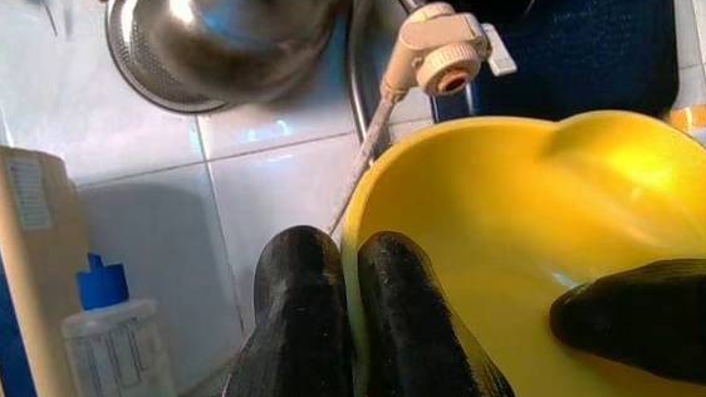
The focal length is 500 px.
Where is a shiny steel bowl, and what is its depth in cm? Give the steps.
Pixel: (236, 8)
Edge pixels: (135, 13), (334, 13)
Apparent size = 334 - 135 = 199 px
Real size ≈ 17.2 cm
Distance = focal length × real size / apparent size = 500 × 17.2 / 199 = 43.2 cm
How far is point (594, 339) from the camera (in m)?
0.14
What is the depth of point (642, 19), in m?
0.52
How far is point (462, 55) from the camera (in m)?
0.33
